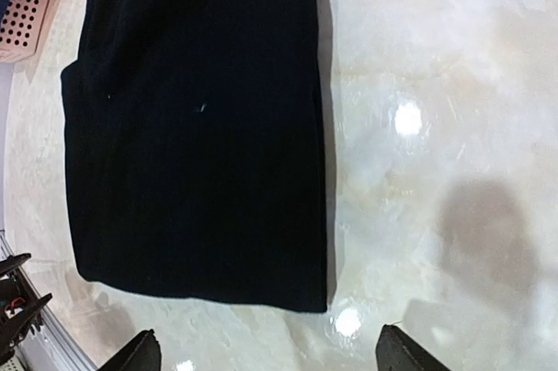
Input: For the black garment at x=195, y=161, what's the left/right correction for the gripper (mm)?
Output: 40 mm left.
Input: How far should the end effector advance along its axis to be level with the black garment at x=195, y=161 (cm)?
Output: 10.0 cm.
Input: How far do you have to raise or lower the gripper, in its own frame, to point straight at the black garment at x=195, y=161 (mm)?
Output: 28 mm up.
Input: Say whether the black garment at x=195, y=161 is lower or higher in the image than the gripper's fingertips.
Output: Higher.
